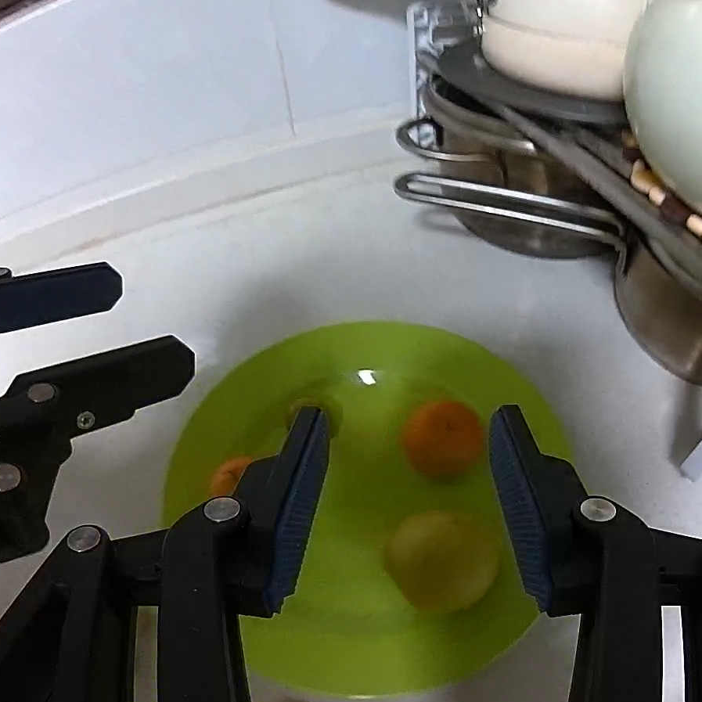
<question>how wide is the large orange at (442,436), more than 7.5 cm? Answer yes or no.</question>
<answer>No</answer>
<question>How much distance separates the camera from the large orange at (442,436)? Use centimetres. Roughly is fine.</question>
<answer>23 cm</answer>
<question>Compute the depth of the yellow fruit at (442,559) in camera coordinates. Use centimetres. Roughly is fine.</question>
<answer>17 cm</answer>
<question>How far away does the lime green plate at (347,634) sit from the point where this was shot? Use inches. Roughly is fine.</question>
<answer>7 in</answer>
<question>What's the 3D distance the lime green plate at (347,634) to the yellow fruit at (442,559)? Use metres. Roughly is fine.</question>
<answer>0.07 m</answer>
